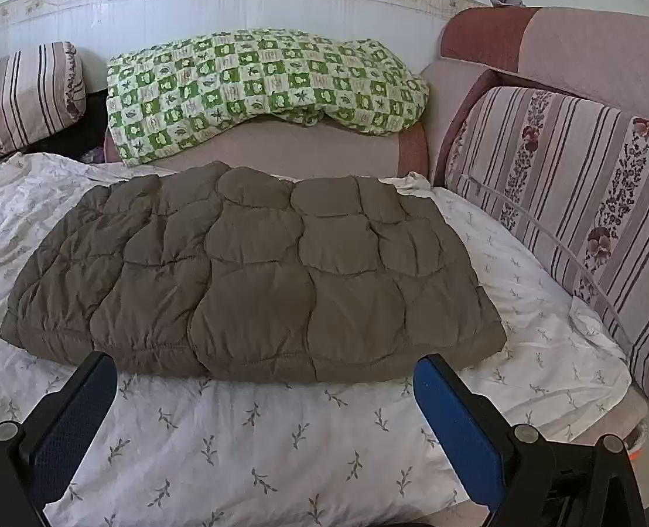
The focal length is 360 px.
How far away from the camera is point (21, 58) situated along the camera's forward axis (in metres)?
0.594

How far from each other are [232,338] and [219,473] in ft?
0.376

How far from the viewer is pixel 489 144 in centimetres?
74.0

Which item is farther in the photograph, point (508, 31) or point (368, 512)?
point (508, 31)

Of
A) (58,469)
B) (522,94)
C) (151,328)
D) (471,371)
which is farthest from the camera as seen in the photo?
(522,94)

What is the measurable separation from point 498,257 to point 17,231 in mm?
888

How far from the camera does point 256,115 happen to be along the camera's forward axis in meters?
0.720

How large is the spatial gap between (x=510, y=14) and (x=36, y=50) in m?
1.297

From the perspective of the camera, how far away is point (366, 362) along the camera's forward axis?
0.310 m

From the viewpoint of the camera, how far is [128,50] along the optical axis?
2.675 feet

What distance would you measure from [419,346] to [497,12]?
3.157 ft

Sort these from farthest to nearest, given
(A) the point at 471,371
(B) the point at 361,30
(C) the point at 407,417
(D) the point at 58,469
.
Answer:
(B) the point at 361,30
(A) the point at 471,371
(C) the point at 407,417
(D) the point at 58,469

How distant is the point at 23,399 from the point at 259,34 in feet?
2.745

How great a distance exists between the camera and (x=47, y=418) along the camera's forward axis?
0.061 metres

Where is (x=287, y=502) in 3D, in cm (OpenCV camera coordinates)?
(-2.1, 18.4, 23.3)

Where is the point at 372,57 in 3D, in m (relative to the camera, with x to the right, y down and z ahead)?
(0.140, -0.521, 0.810)

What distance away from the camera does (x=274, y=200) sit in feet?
1.412

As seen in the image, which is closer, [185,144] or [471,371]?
[471,371]

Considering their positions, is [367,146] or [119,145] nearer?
[119,145]

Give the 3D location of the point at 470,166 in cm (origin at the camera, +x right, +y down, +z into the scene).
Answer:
(36.0, -22.9, 80.3)

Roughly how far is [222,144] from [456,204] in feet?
1.806

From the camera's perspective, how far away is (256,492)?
0.771 ft

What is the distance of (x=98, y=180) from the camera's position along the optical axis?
2.244 ft
